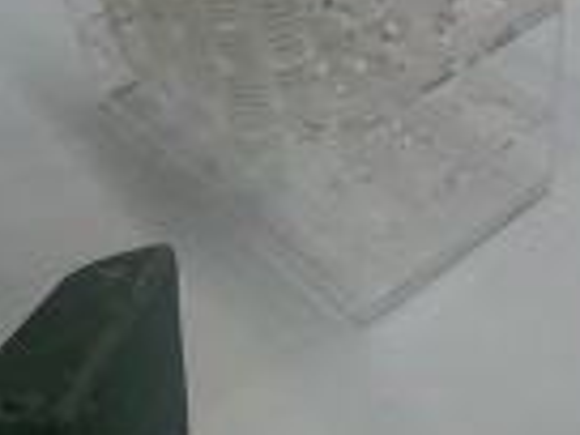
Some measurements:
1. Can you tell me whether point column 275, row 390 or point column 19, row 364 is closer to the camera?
Point column 19, row 364
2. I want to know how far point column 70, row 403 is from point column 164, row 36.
21.7 centimetres
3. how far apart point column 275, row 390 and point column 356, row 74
8.9 centimetres
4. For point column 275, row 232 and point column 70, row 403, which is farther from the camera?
Point column 275, row 232
